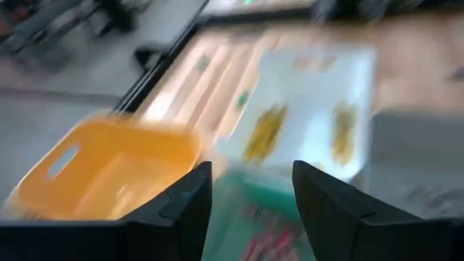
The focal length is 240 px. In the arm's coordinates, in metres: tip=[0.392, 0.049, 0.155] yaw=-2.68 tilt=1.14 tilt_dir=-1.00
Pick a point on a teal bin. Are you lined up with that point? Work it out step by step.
Teal bin: pixel (243, 189)
Spot straight below the gripper: below the picture
Gap right in the picture ≈ -0.029 m
Gap up in the picture ≈ 0.069 m
Picture right, in the arm's axes = (cos(yaw), sin(yaw)) = (cos(-2.68), sin(-2.68)) = (-0.895, -0.445)
Picture up, in the arm's axes = (-sin(yaw), cos(yaw)) = (0.445, -0.895)
Move = gap right × picture right + gap up × picture up = -0.029 × (-0.895, -0.445) + 0.069 × (0.445, -0.895) = (0.057, -0.049) m
New position = tip + move = (0.392, 0.049) + (0.057, -0.049) = (0.449, 0.000) m
Distance to move = √(0.057² + (-0.049)²) = 0.075 m
Lined up (within 0.02 m)? 0.075 ≥ 0.02, so no
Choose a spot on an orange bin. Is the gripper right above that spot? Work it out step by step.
Orange bin: pixel (118, 159)
Spot straight below the gripper: below the picture
Gap right in the picture ≈ -0.231 m
Gap up in the picture ≈ 0.163 m
Picture right, in the arm's axes = (cos(yaw), sin(yaw)) = (cos(-2.68), sin(-2.68)) = (-0.895, -0.445)
Picture up, in the arm's axes = (-sin(yaw), cos(yaw)) = (0.445, -0.895)
Move = gap right × picture right + gap up × picture up = -0.231 × (-0.895, -0.445) + 0.163 × (0.445, -0.895) = (0.279, -0.043) m
New position = tip + move = (0.392, 0.049) + (0.279, -0.043) = (0.671, 0.006) m
Distance to move = √(0.279² + (-0.043)²) = 0.282 m
Lined up (within 0.02 m)? 0.282 ≥ 0.02, so no
